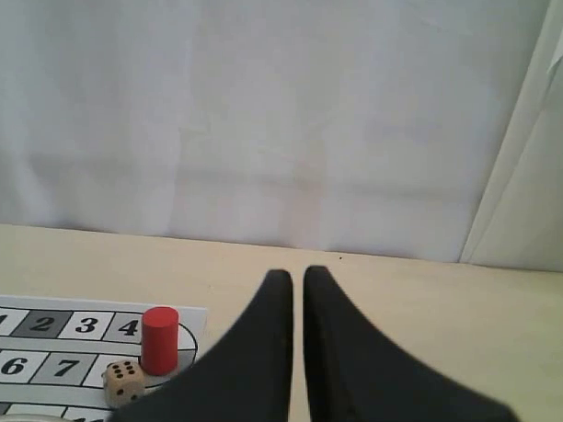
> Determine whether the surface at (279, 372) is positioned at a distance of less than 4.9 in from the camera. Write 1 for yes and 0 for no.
1
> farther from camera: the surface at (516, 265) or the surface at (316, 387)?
surface at (516, 265)
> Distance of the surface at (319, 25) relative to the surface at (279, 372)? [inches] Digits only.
23.7
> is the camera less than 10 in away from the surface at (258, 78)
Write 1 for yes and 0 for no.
0
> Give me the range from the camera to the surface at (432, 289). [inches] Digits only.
25.8
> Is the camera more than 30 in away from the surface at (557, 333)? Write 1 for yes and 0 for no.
0
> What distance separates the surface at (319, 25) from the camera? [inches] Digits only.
23.8
